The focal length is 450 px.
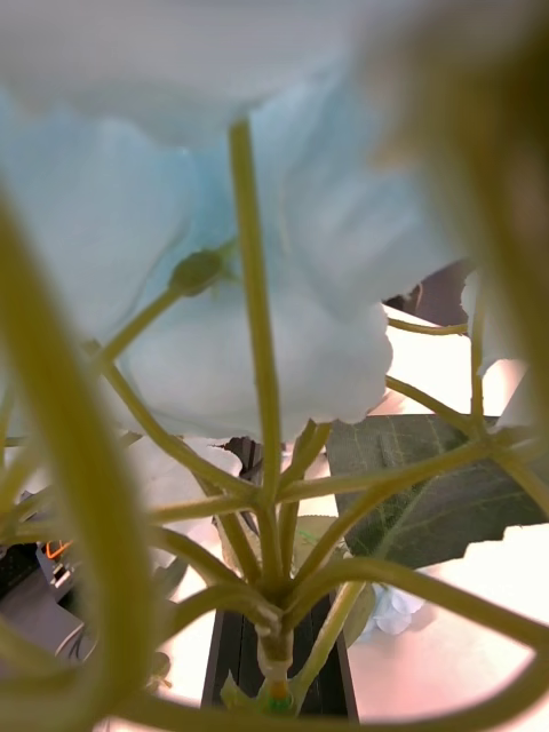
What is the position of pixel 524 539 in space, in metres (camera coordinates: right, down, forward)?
(0.265, 0.178, 0.461)

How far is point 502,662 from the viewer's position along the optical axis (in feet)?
1.285

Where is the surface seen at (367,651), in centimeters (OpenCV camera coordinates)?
(10.2, 29.1, 45.6)

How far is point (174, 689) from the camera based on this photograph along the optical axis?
536 mm

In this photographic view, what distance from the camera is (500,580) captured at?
443 mm

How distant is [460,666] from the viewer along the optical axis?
0.406 meters

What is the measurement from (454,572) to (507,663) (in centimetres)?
9.5

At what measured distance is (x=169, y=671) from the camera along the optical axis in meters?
0.546

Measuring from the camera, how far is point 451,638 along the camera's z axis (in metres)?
0.427

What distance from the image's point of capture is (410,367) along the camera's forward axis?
0.770m

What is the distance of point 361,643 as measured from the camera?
0.466 m

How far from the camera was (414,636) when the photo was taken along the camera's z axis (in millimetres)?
445

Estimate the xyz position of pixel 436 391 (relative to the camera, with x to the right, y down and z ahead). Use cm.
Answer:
(25.9, 3.8, 69.3)
